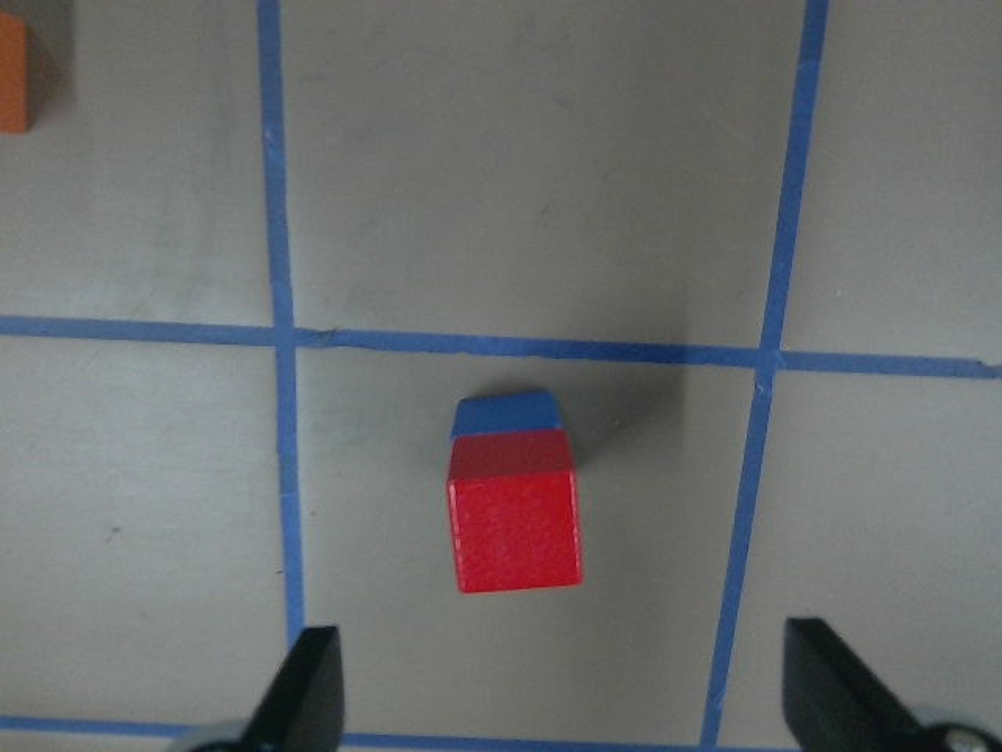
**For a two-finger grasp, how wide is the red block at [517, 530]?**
I'd put it at 0.048 m.

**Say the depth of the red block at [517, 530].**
Close to 0.276 m.

